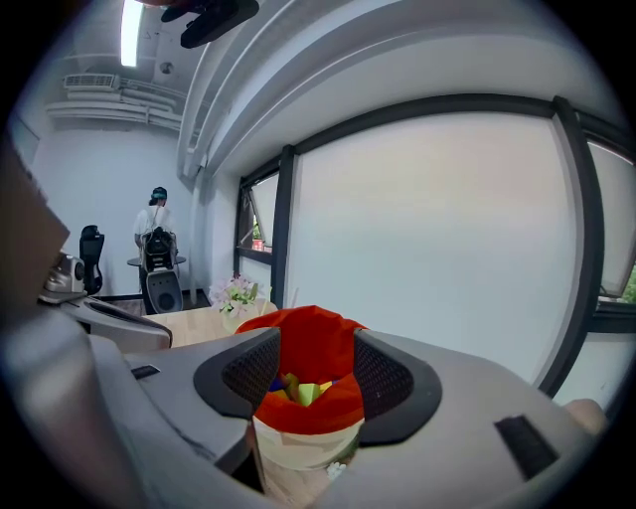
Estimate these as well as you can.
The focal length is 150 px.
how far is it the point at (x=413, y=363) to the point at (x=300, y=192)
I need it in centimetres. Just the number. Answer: 110.5
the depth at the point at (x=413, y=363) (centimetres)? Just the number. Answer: 4.9
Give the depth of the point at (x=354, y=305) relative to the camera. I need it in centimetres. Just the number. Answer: 75.1
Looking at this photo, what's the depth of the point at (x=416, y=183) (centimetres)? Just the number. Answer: 55.1
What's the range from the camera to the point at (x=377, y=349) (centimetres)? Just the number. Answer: 6.8
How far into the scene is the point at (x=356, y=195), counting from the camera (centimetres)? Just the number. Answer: 74.5
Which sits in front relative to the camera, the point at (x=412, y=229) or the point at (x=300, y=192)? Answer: point at (x=412, y=229)
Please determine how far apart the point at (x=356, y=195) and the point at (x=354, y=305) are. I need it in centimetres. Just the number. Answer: 58.2
